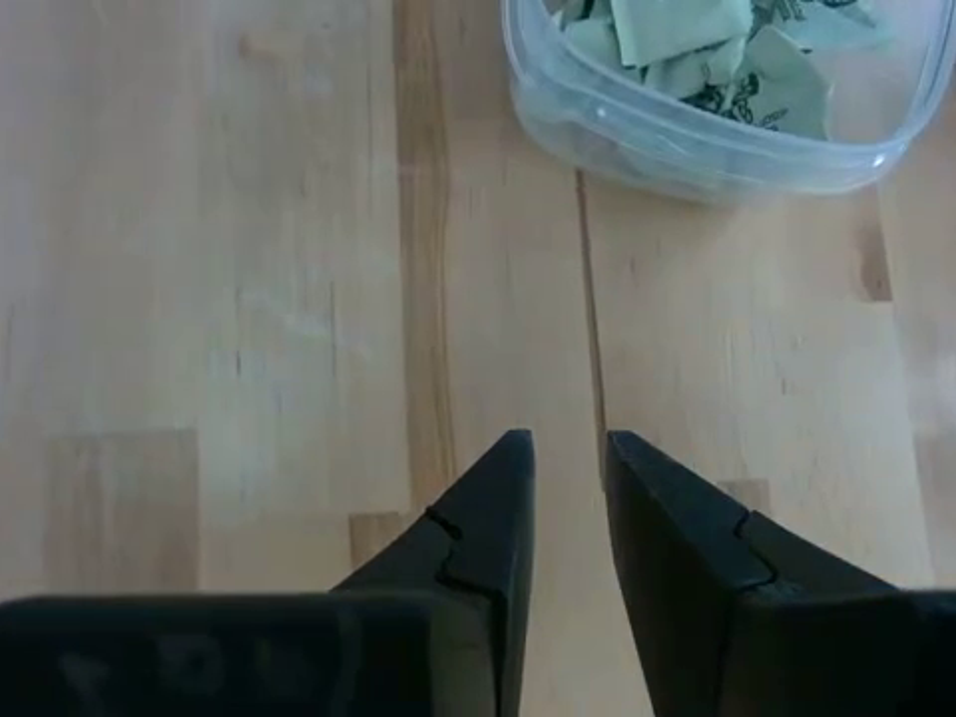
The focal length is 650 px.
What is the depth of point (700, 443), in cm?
15.8
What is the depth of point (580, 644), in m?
0.145
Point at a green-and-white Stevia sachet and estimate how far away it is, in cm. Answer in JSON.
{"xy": [666, 28], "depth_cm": 14.7}
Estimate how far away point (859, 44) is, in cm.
14.6
